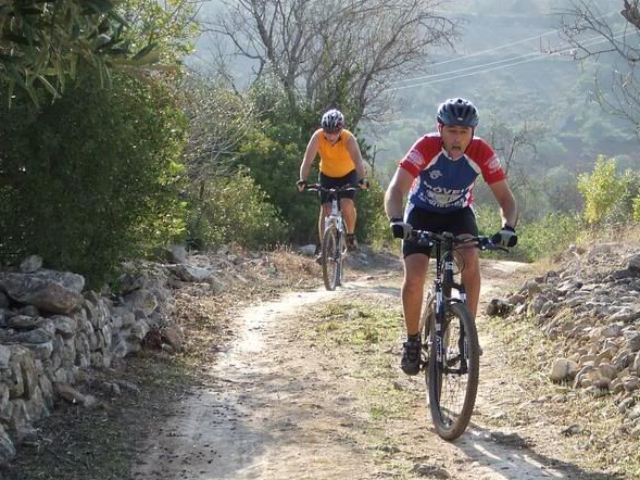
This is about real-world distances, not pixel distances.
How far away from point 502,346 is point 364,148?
1760cm

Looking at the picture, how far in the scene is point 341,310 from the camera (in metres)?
12.0

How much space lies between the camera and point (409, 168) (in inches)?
270

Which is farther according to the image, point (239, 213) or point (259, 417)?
point (239, 213)

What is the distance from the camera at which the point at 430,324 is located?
6.97 metres

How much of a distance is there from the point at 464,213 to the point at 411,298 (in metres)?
0.76

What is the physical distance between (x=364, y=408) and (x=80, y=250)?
282 cm

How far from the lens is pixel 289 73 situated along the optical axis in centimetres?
3094

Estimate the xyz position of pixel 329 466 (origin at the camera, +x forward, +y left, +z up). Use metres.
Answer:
(5.95, -0.06, -1.35)

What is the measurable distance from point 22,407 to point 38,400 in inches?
11.7

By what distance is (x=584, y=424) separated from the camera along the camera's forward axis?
6880 millimetres

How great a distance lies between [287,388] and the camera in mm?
8191

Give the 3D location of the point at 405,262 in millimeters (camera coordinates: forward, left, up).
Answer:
(6958, -600, -155)

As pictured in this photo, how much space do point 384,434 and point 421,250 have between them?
1.28m

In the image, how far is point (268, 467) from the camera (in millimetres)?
6045

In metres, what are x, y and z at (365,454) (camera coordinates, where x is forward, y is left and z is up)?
(6.20, -0.28, -1.33)

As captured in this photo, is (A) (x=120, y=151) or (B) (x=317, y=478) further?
(A) (x=120, y=151)

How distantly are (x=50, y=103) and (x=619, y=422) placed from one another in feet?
15.9

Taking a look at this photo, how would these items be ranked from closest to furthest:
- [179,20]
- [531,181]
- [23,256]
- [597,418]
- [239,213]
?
[597,418] < [23,256] < [179,20] < [239,213] < [531,181]

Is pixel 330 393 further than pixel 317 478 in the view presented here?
Yes

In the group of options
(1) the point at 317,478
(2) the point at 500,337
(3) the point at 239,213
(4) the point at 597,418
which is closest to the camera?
(1) the point at 317,478

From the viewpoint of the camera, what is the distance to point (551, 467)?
605 centimetres

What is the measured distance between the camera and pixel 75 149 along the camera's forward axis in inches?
316
